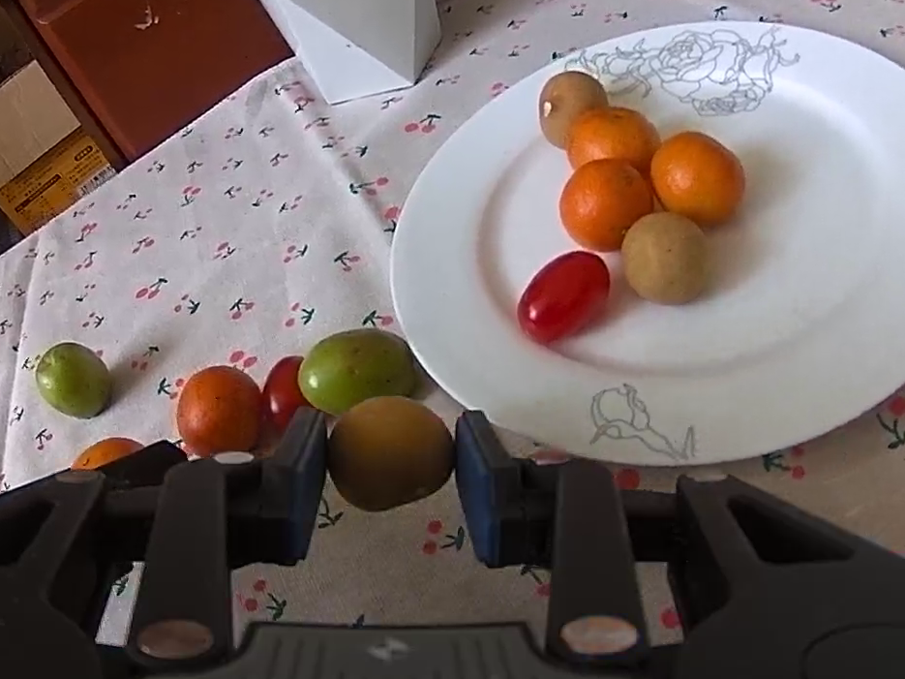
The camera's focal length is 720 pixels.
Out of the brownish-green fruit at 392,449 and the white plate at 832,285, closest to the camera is the brownish-green fruit.
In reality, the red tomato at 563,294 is thirty-one millimetres wide.
